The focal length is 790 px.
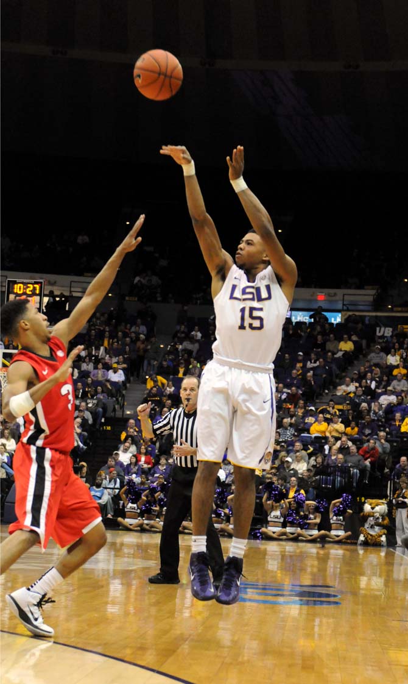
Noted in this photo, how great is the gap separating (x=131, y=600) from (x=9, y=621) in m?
1.52

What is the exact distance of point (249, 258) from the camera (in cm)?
542

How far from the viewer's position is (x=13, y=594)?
5195 millimetres

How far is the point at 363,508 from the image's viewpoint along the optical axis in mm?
14617

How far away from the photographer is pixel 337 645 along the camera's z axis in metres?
5.45

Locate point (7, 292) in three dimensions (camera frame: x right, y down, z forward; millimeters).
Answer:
(-4384, -1091, 17656)

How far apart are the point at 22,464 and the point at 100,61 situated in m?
22.8

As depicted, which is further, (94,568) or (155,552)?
(155,552)

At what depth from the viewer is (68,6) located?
24578mm

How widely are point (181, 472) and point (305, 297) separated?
72.0 ft

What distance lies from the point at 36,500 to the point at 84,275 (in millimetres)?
25179

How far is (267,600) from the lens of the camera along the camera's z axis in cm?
733

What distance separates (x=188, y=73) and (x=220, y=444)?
2274cm

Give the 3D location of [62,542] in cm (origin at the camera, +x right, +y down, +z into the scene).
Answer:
(-95, 135, 535)

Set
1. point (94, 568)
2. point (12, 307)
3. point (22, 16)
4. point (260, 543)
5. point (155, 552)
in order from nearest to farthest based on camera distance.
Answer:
point (12, 307)
point (94, 568)
point (155, 552)
point (260, 543)
point (22, 16)

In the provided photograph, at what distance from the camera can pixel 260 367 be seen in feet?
17.2

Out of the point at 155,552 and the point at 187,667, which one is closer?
the point at 187,667

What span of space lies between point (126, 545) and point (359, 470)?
16.9 feet

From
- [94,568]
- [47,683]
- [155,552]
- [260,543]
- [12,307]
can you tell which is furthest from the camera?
[260,543]

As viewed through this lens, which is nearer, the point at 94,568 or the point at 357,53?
the point at 94,568

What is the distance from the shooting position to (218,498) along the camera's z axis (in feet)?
47.9

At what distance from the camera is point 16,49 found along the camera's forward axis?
2525 cm

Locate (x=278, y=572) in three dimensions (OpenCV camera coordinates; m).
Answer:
(0.90, 2.79, 9.61)
